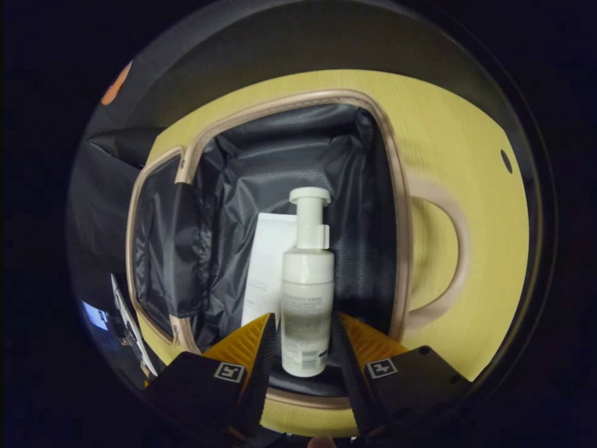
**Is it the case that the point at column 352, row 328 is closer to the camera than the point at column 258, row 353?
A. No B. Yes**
A. No

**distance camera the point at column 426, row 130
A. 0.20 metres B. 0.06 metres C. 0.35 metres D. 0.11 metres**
A. 0.20 metres

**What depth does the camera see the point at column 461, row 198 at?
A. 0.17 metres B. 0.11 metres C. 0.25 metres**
A. 0.17 metres

